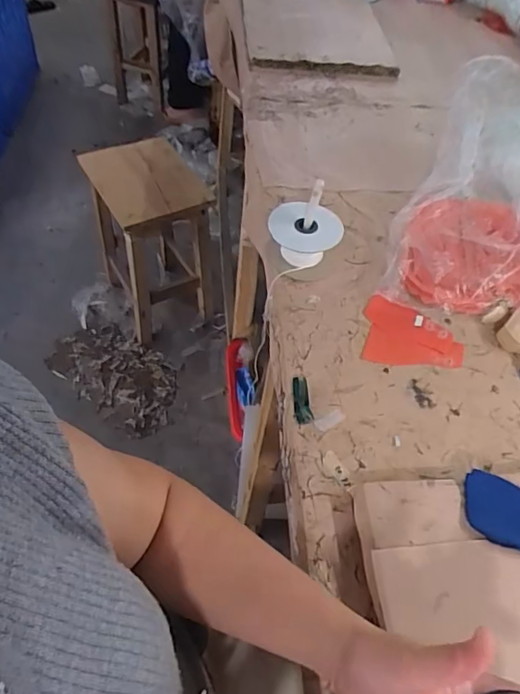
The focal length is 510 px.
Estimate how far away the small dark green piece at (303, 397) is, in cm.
53.8
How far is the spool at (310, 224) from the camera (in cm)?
65.6
